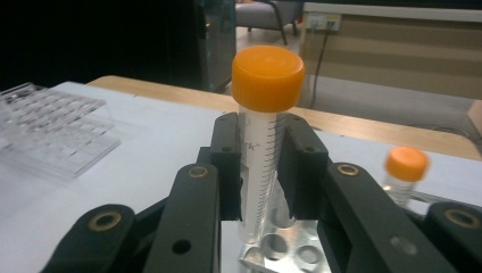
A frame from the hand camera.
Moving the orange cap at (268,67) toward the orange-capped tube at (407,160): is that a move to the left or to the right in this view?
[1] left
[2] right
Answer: [2]
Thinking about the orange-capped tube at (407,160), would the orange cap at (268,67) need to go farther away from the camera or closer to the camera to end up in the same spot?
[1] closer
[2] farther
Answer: [2]
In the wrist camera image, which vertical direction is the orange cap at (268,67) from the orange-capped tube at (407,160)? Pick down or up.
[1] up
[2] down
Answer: [1]
